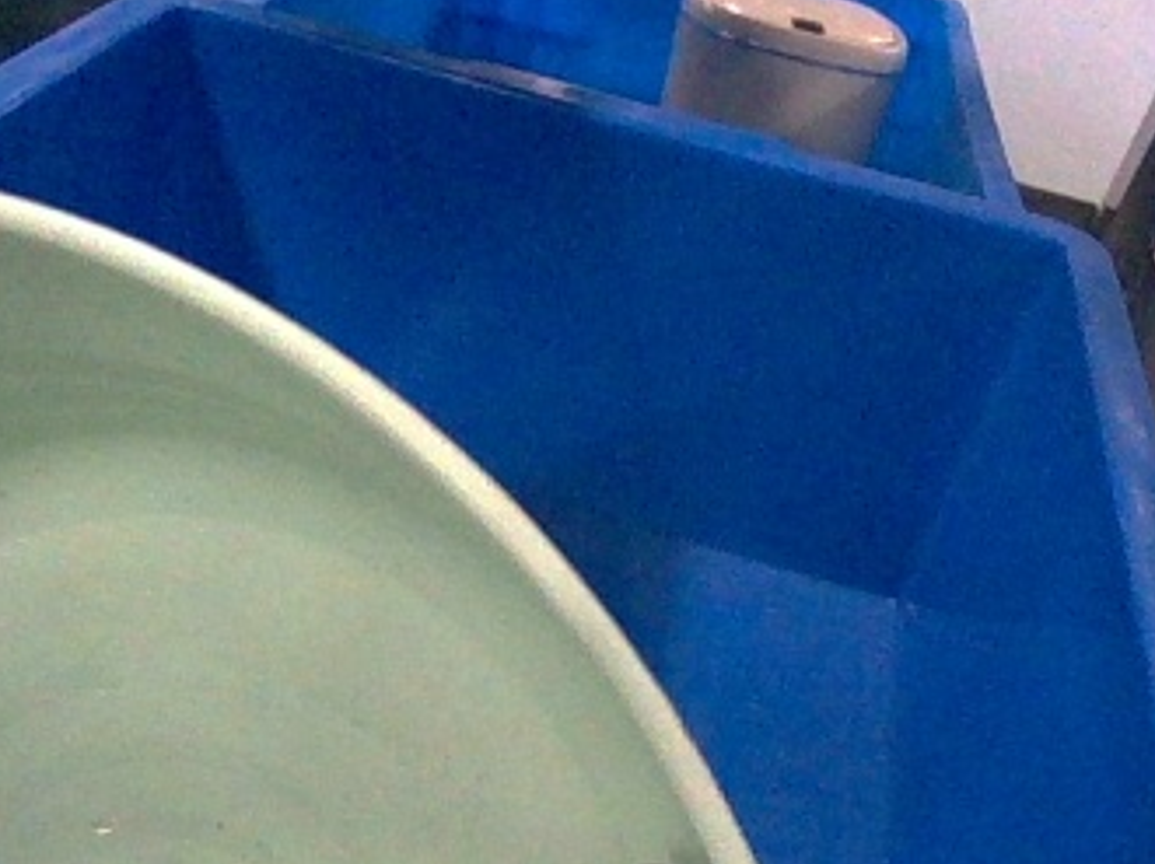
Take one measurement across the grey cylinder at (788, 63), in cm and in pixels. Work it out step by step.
Actual span ≈ 13.0 cm
Opposite edges: (677, 29), (891, 95)
Span in the image = √((891 − 677)² + (95 − 29)²) = 224 px
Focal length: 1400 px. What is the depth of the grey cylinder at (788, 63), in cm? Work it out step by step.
Depth = focal length × actual span / span in the image = 1400 × 13.0 / 224 = 81.2 cm
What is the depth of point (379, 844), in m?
0.108
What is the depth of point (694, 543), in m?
0.594
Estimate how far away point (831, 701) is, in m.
0.539
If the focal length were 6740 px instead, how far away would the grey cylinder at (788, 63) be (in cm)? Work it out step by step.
Depth = focal length × actual span / span in the image = 6740 × 13.0 / 224 = 391.2 cm
